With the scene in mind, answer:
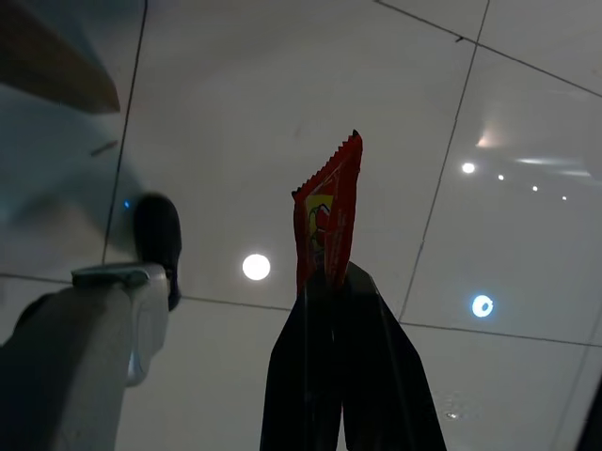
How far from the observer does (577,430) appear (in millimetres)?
1006

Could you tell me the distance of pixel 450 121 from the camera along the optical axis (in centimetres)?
76.8

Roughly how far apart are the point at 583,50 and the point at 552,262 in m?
0.486

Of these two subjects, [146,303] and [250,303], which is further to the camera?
[250,303]

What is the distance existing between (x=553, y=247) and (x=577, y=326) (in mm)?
231

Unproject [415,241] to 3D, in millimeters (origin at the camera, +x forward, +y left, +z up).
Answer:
(781, -237, -42)

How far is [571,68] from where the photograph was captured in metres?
0.848

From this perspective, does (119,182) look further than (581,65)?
No

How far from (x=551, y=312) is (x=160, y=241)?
2.991ft

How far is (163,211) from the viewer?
2.010 feet

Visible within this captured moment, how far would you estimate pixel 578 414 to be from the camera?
1.000m

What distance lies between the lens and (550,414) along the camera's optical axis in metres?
0.970

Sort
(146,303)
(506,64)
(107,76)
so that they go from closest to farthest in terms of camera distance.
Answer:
(146,303) < (107,76) < (506,64)

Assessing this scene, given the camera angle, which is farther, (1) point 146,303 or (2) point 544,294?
(2) point 544,294

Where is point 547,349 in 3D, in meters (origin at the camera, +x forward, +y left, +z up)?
(0.932, -0.612, -0.317)

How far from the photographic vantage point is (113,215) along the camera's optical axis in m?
0.613

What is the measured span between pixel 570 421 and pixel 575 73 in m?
0.875

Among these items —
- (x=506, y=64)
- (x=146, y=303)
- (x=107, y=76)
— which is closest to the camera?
(x=146, y=303)

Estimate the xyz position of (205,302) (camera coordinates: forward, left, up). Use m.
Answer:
(0.667, 0.166, -0.143)

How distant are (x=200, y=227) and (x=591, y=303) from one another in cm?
97.3

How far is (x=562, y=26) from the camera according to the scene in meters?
0.826

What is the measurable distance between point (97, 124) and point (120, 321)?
1.363 feet

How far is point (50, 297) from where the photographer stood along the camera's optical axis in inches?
11.32
